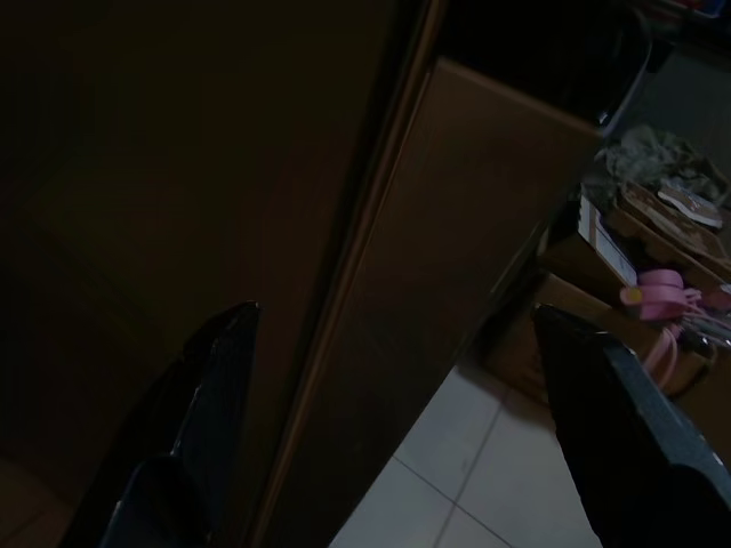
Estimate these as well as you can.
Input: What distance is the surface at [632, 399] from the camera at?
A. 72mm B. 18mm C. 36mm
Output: A.
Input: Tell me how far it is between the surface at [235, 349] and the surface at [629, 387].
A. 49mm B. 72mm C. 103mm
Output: B.
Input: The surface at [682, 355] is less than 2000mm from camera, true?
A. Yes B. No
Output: A.
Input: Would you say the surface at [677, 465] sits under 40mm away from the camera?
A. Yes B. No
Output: B.
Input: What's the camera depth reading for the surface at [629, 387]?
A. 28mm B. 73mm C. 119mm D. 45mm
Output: B.
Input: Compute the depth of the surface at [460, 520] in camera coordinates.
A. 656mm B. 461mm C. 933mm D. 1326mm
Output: C.
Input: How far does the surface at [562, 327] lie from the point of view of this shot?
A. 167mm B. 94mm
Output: B.
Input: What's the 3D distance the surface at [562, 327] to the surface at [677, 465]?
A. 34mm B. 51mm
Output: A.
